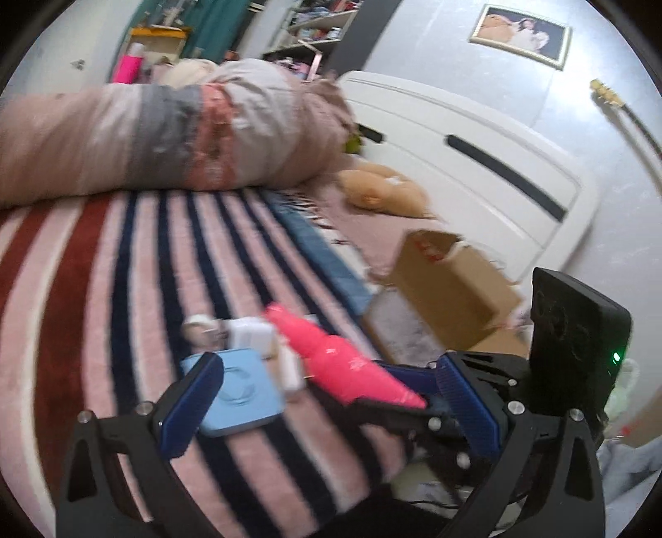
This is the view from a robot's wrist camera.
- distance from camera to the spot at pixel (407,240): 303mm
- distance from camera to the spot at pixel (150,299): 263mm
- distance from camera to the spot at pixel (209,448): 172mm
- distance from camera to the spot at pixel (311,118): 561mm
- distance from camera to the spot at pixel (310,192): 756mm
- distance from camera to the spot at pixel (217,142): 482mm
